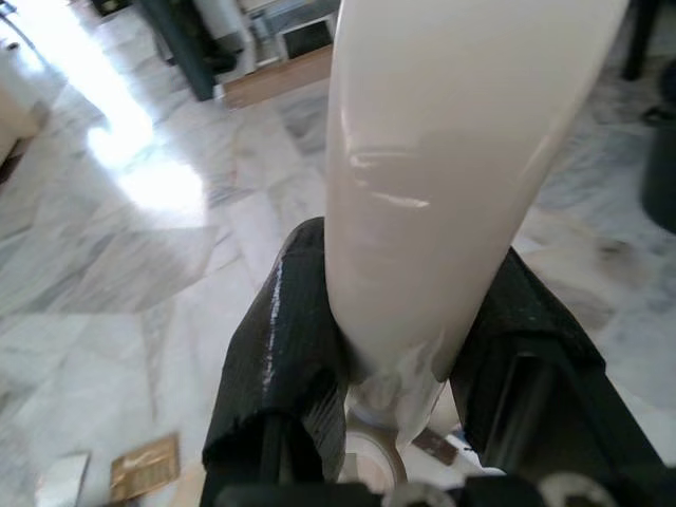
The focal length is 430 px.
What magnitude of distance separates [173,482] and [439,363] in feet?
2.982

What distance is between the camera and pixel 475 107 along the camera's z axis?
7.3cm

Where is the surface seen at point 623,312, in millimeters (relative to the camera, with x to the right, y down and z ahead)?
(536, 120, 799)

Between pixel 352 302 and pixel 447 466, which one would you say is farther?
pixel 447 466

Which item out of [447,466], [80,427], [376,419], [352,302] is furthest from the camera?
[80,427]

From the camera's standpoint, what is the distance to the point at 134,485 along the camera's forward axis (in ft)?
2.633

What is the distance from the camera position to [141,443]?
34.21 inches

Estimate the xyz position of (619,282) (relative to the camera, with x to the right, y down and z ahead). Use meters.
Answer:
(0.545, 0.067, 0.825)

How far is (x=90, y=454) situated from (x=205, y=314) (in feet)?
1.193

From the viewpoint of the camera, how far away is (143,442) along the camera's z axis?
2.857 ft

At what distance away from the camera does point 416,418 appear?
9.2cm

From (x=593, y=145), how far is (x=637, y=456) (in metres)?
1.137

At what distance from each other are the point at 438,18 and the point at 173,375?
101.7 cm

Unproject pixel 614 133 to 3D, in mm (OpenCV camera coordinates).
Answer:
(663, -274, 1023)

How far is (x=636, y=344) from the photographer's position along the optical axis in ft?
2.530

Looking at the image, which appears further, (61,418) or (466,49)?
(61,418)

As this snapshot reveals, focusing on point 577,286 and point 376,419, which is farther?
point 577,286

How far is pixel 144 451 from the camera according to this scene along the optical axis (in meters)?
0.842

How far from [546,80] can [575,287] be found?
88.6cm

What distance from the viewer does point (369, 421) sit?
0.277 feet

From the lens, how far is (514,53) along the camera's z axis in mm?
68

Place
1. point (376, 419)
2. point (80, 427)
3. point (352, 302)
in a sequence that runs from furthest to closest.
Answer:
point (80, 427) > point (376, 419) > point (352, 302)
